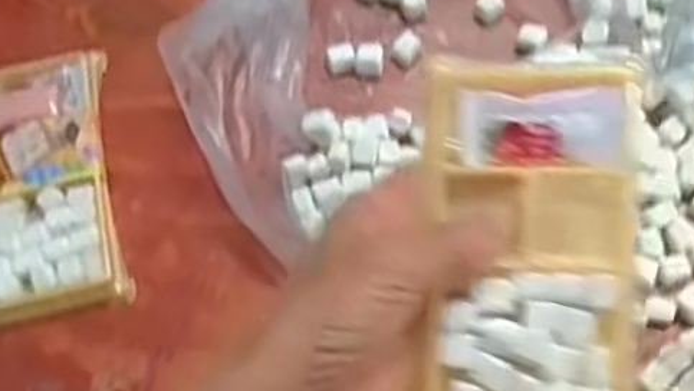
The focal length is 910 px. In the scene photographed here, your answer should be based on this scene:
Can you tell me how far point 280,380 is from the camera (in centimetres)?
28.7

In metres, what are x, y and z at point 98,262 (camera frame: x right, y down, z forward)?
(-0.112, 0.030, 0.418)

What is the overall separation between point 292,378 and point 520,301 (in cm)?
8.9

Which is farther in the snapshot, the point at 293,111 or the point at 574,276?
the point at 293,111

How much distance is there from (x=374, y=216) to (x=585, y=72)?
0.301ft

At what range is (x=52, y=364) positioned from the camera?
1.344 feet

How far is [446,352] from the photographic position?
326 mm

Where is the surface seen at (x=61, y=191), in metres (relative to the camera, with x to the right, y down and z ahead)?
(-0.132, -0.002, 0.432)

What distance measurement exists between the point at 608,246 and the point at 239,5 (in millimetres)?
236

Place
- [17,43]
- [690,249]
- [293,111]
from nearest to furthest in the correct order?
[690,249] → [293,111] → [17,43]

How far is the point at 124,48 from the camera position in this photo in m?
0.48

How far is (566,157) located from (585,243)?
0.03 meters

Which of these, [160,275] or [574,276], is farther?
[160,275]

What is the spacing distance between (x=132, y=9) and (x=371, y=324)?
0.897 ft

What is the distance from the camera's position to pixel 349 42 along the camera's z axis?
0.46 meters

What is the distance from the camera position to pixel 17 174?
1.432 feet

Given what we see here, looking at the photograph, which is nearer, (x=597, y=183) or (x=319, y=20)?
(x=597, y=183)

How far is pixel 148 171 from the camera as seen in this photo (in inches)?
17.61

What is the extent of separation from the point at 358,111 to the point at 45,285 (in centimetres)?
16.3

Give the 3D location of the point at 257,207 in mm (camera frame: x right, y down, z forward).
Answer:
(-41, 6, 425)

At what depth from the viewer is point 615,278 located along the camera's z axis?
314 mm

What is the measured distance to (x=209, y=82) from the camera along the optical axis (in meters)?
0.45

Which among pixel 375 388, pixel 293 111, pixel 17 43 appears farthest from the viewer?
pixel 17 43
